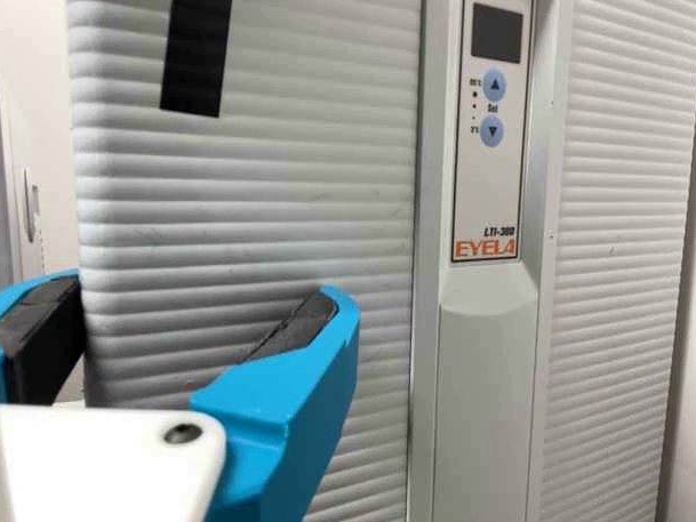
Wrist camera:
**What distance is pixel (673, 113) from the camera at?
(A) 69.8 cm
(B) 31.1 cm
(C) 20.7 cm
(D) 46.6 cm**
(C)

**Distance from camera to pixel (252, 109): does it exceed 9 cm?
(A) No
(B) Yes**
(B)

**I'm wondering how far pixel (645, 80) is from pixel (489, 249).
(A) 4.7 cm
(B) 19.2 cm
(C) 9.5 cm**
(C)

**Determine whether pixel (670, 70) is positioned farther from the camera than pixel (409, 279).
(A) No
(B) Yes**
(B)

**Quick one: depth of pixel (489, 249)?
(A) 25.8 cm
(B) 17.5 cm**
(B)

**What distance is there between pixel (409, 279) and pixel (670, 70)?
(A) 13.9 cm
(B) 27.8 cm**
(A)

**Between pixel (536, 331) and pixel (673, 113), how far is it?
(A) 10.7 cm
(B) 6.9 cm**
(A)

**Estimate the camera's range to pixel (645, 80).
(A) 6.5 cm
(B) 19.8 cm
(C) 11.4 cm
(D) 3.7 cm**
(B)

